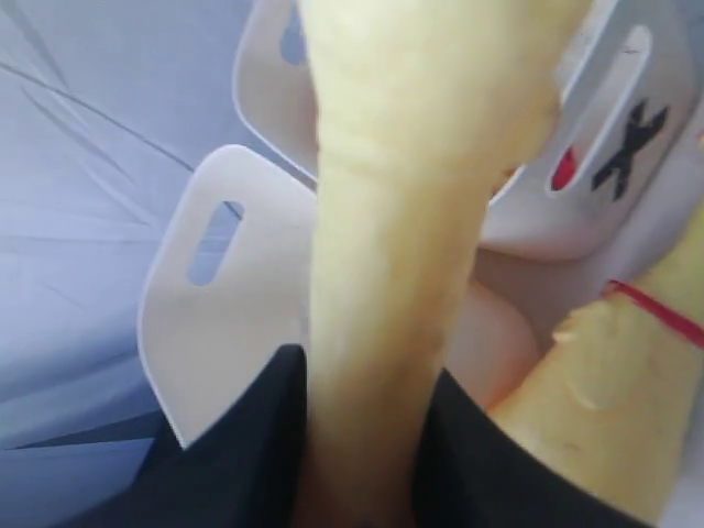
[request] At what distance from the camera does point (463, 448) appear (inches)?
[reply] 3.0
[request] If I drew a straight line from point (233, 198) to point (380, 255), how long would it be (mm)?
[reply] 352
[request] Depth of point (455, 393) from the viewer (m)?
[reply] 0.095
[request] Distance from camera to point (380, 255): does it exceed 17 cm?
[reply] no
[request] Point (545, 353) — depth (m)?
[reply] 0.323
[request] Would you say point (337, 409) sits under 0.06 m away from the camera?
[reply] no
